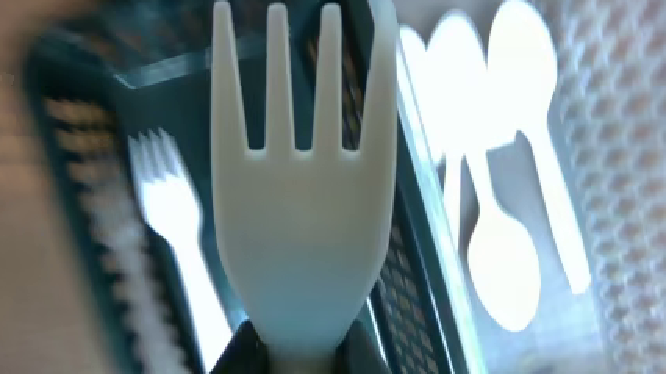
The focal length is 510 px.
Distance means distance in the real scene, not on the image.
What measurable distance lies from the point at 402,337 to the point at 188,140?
5.73 inches

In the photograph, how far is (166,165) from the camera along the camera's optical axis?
0.256 meters

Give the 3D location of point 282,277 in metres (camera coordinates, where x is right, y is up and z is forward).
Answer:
(-0.008, -0.015, 0.082)

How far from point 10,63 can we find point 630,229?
1.188 ft

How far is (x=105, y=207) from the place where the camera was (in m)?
0.255

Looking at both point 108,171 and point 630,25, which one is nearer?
point 108,171

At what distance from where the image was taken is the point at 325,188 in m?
0.080

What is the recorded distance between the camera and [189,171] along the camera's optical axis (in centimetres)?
25.9

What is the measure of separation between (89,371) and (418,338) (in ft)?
0.566

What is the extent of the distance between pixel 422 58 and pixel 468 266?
12.0 centimetres

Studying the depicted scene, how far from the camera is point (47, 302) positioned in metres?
0.255

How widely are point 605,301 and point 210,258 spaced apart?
0.788ft

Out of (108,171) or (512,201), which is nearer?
(108,171)

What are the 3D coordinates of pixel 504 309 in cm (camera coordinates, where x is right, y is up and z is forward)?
(9.8, -7.0, 30.5)

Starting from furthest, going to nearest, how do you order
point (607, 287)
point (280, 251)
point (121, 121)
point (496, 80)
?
point (607, 287), point (496, 80), point (121, 121), point (280, 251)

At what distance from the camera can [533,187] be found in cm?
30.2

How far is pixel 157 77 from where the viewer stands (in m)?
0.251

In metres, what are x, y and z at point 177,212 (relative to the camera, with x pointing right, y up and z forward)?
(-0.081, -0.013, 0.260)

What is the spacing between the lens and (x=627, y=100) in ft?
1.025

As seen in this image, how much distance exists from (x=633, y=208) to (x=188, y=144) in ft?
0.876

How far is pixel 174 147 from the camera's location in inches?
10.09

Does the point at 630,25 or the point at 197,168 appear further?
the point at 630,25

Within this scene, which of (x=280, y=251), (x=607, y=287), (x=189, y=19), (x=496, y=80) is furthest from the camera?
(x=607, y=287)
